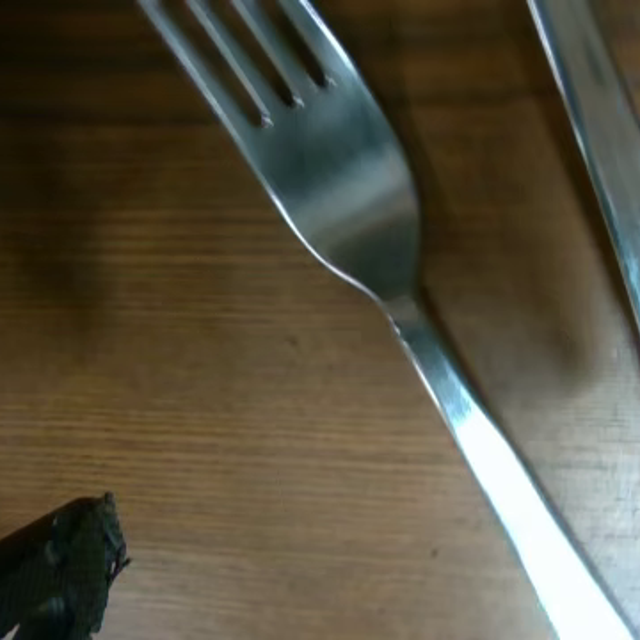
Operator: To get the metal fork at pixel (324,153) onto the fork handle at pixel (518,491), is the required image direction down or up?
Robot: Down.
Operator: gripper close to the fork handle at pixel (518,491): should it move right or left to back off?
Robot: Left.
Operator: quick one: does the metal fork at pixel (324,153) move right or left to get to the fork handle at pixel (518,491)?
Robot: Right.
